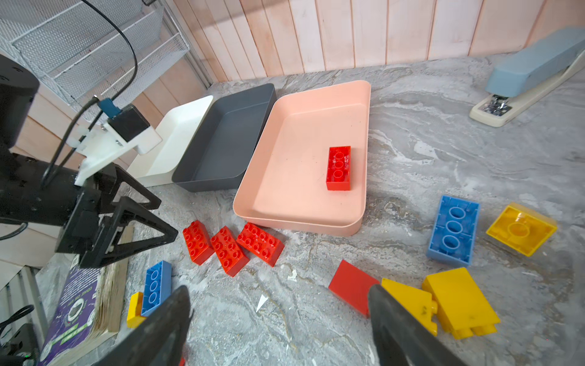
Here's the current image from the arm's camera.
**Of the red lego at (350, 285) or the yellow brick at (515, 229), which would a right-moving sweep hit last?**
the yellow brick

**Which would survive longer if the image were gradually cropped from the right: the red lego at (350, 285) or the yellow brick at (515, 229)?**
the red lego

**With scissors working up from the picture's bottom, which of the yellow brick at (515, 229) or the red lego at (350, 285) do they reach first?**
the red lego

